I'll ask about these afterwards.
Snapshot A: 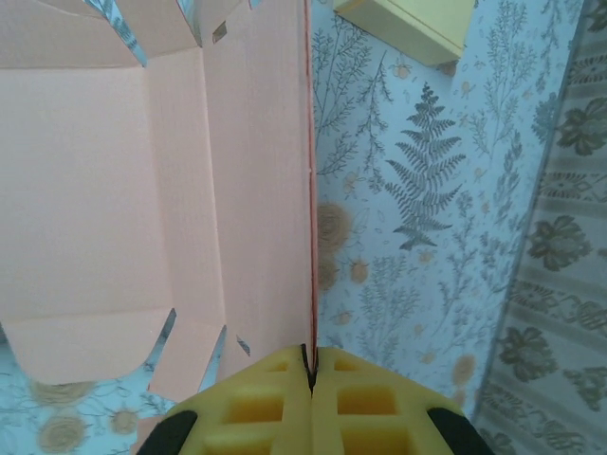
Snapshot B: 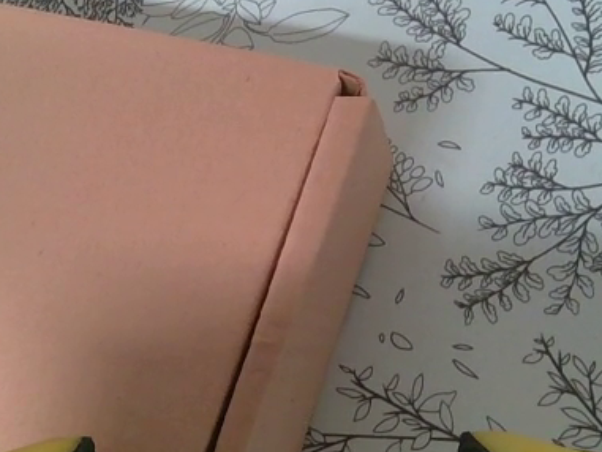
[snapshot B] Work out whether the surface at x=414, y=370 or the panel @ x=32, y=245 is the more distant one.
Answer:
surface at x=414, y=370
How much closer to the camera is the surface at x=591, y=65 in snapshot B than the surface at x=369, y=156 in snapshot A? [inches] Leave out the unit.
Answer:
7.5
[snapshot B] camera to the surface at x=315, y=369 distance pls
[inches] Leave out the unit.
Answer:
4.7
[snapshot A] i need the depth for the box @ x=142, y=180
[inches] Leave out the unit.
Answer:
8.1
